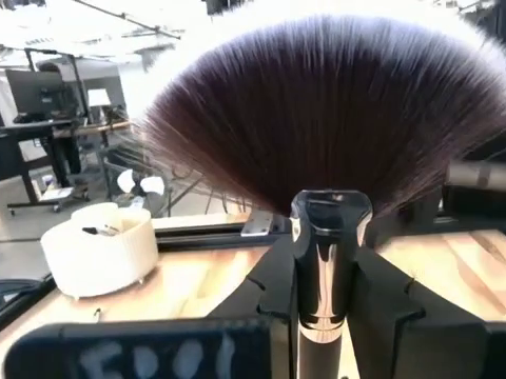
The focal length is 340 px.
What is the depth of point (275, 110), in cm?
7.4
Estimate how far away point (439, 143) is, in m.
0.076
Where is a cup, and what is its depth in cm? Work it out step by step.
Location: (100, 250)
Edge pixels: (88, 207), (116, 291)
Size in the image = sqrt((116 - 88)^2 + (291 - 207)^2) = 89 px
Real size ≈ 13.2 cm
Depth = focal length * real size / size in the image = 340 * 13.2 / 89 = 50.4 cm
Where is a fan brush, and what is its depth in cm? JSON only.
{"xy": [324, 125], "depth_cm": 7.5}
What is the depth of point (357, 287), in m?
0.082
